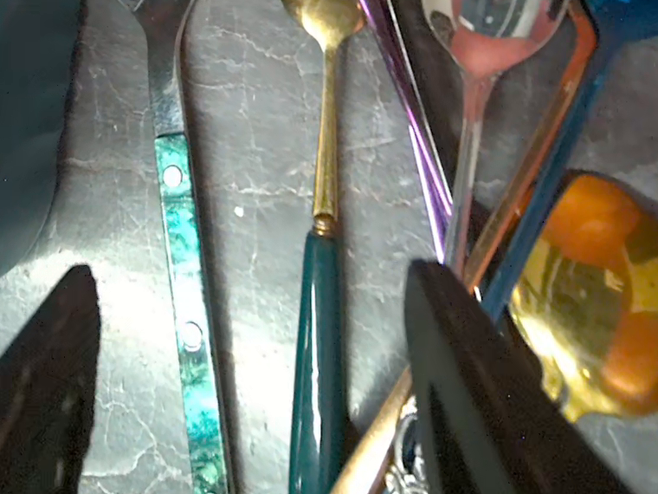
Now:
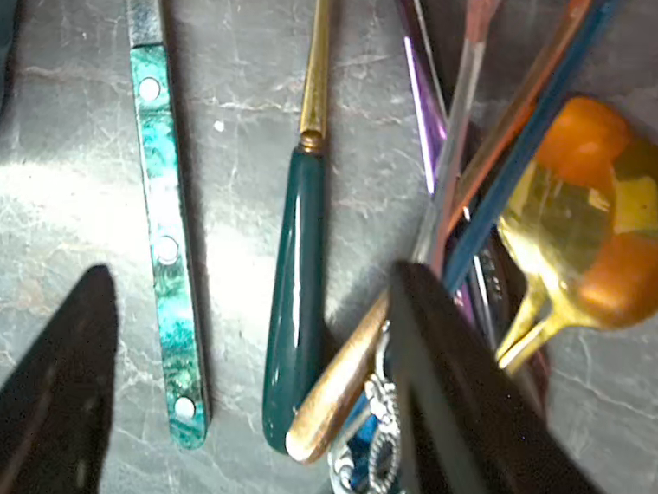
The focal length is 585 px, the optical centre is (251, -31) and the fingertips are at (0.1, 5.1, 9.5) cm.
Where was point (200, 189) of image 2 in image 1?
[223, 275]
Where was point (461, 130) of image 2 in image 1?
[465, 209]
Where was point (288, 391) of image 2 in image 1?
[313, 484]
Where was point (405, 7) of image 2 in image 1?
[405, 91]
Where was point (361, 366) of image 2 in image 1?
[383, 459]
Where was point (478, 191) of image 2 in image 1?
[488, 266]
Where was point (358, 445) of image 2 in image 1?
out of view
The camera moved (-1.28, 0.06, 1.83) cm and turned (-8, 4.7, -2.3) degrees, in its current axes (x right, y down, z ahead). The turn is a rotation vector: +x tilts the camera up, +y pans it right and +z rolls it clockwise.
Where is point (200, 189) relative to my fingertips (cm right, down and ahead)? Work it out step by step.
Same point in image 1: (223, 275)
Lens distortion: small
Corrected for the turn = (223, 275) rotated by (8, -4.7, 2.3) degrees = (168, 177)
Disparity in x = 168 − 200 = -32 px
Pixels from centre = 168 − 251 = -83 px
Depth = (focal length × move right − pixels from centre × move ahead) / disparity = (585 × (-1.28) − (-83) × 1.83) / (-32) = (-748.8 − (-151.89)) / (-32) = -596.91 / (-32) = 18.7 cm
Right of the camera ≈ -1.6 cm
Down from the camera ≈ 6.6 cm
From the fingertips = (right, down, depth) − fingertips = (-1.6, 6.6, 18.7) − (0.1, 5.1, 9.5) = (-1.7, 1.5, 9.2) cm
Between the fingers? no
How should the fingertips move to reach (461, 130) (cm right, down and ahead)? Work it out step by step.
Same point in image 1: (465, 209)
Lens distortion: small
Corrected for the turn = (465, 209) rotated by (8, -4.7, 2.3) degrees = (396, 120)
Disparity in x = 396 − 461 = -65 px
Pixels from centre = 396 − 251 = 145 px
Depth = (focal length × move right − pixels from centre × move ahead) / disparity = (585 × (-1.28) − 145 × 1.83) / (-65) = (-748.8 − 265.35) / (-65) = -1014.15 / (-65) = 15.6 cm
Right of the camera ≈ 5.6 cm
Down from the camera ≈ 4.0 cm
From the fingertips = (right, down, depth) − fingertips = (5.6, 4.0, 15.6) − (0.1, 5.1, 9.5) = (5.5, -1.1, 6.1) cm
Between the fingers? no
